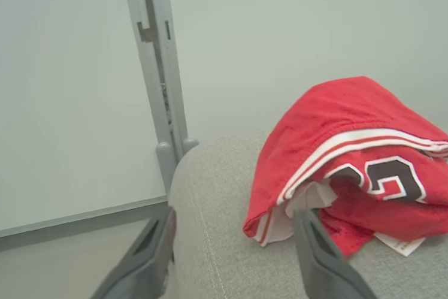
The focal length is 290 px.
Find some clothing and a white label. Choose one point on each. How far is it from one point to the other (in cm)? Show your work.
Clothing: pixel (354, 154), depth: about 21.7 cm
White label: pixel (404, 247), depth: about 23.6 cm
Gap in the image plane: about 8.8 cm
Depth gap = 23.6 - 21.7 = 1.9 cm
Distance = sqrt(gap in the image plane^2 + depth gap^2) = sqrt(8.8^2 + 1.9^2) = 9.0 cm
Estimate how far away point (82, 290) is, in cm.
67.3
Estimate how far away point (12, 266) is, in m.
0.75
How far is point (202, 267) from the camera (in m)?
0.29
